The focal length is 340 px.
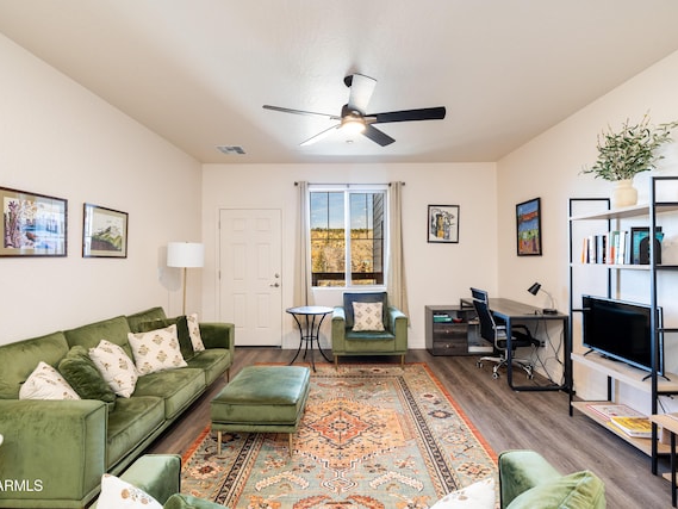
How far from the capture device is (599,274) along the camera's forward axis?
3.14m

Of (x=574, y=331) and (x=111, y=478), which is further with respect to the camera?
(x=574, y=331)

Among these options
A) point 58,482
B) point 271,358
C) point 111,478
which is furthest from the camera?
point 271,358

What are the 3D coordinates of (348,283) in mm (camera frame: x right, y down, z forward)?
(145, 438, 5278)

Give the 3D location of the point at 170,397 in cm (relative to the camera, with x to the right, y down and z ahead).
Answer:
(-120, 102, 246)

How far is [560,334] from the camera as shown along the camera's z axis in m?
3.72

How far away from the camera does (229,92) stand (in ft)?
9.58

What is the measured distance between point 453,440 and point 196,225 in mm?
4197

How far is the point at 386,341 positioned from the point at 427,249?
1708 millimetres

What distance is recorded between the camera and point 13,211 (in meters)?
2.23

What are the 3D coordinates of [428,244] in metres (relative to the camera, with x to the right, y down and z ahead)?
(1.35, -0.14, 5.21)

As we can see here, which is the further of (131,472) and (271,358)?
(271,358)

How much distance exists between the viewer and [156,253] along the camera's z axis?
13.0ft

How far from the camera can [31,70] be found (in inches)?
93.4

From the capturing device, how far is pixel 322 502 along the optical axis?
6.36ft

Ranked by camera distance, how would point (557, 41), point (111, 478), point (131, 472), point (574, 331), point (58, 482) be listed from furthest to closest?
1. point (574, 331)
2. point (557, 41)
3. point (58, 482)
4. point (131, 472)
5. point (111, 478)

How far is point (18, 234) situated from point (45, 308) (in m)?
0.56

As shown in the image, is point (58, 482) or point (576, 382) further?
point (576, 382)

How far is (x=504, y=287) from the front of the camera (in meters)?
4.98

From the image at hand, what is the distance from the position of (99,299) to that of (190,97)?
1.95m

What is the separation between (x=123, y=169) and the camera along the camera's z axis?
11.1ft

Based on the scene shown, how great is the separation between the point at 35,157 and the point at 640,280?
4.59 meters

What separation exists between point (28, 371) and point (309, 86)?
8.93 ft
